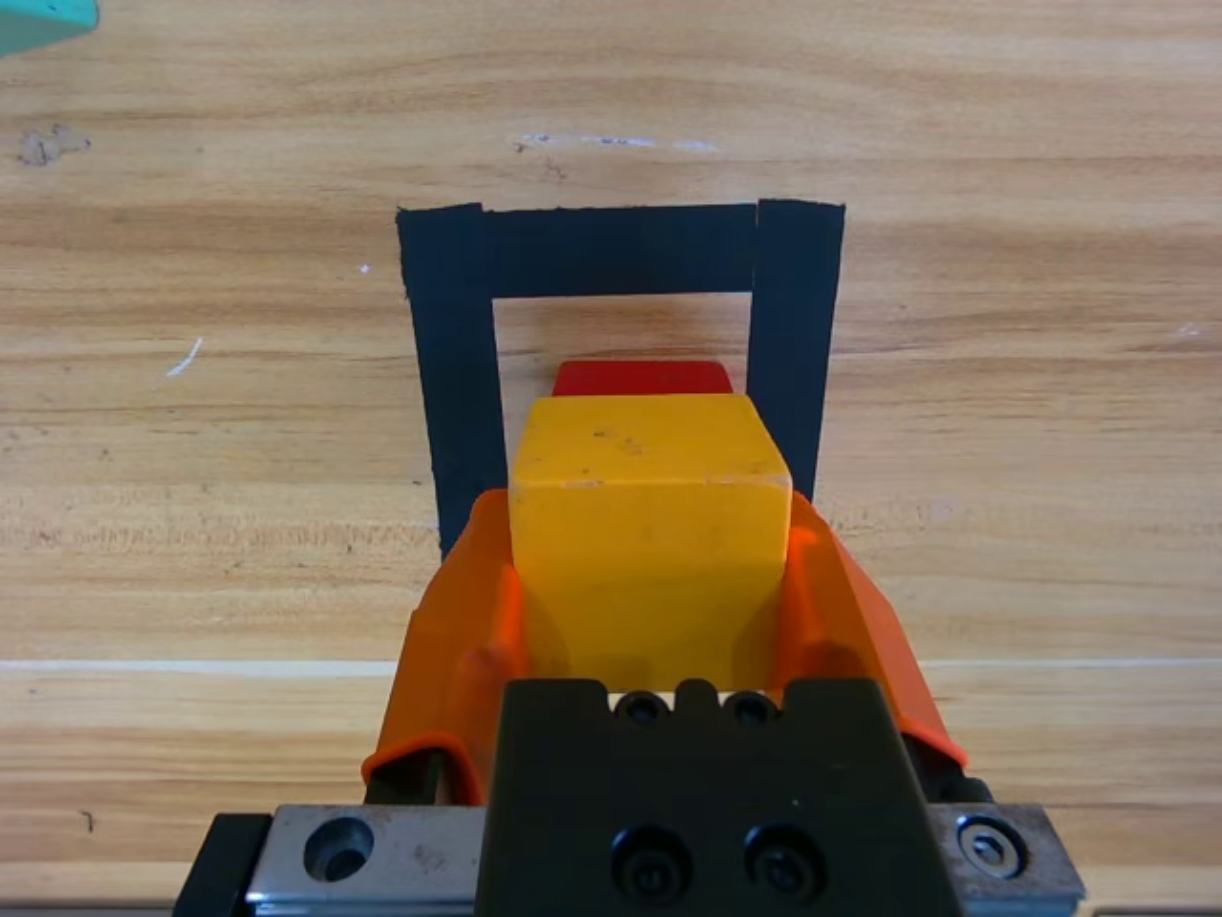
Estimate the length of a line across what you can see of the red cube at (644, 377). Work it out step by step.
Actual span ~ 4.0 cm
Opposite edges: (556, 377), (728, 377)
Apparent span = 728 - 556 = 172 px
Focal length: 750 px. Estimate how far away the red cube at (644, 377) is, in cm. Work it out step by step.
Depth = focal length * actual span / apparent span = 750 * 4.0 / 172 = 17.4 cm
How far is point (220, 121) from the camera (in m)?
0.16
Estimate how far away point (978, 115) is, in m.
0.16
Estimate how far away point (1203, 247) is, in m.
0.17
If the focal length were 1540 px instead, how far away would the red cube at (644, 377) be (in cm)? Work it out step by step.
Depth = focal length * actual span / apparent span = 1540 * 4.0 / 172 = 35.8 cm
